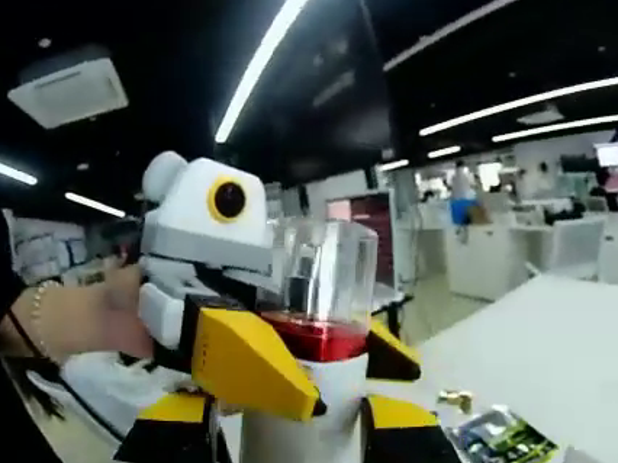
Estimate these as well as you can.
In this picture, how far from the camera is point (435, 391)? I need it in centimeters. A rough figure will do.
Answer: Close to 48 cm.
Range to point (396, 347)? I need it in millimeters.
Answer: The camera is 127 mm from point (396, 347).
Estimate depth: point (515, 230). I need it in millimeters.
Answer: Around 2197 mm.
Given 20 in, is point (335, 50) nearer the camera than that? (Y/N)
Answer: N
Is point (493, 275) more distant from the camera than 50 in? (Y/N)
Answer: Y
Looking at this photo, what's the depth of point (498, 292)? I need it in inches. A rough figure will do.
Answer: Close to 97 in.
